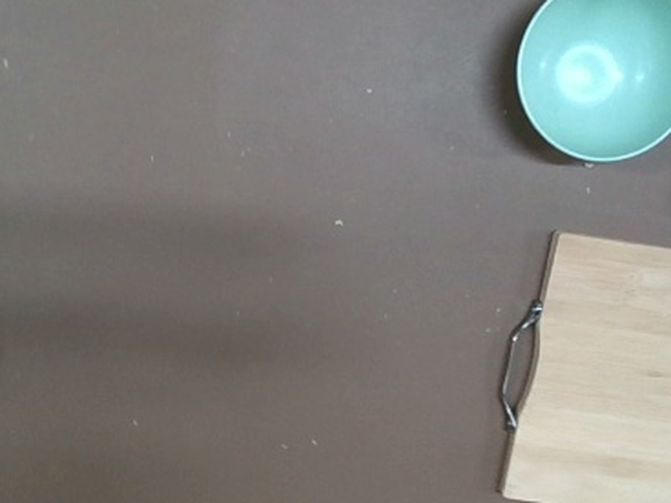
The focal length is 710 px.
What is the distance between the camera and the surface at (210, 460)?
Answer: roughly 24.1 in
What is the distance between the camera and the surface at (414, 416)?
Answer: roughly 23.8 in
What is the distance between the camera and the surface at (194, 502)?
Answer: roughly 24.4 in
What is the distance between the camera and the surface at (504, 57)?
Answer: roughly 21.9 in
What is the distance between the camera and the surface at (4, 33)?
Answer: roughly 21.9 in
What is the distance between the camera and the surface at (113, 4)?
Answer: roughly 21.7 in
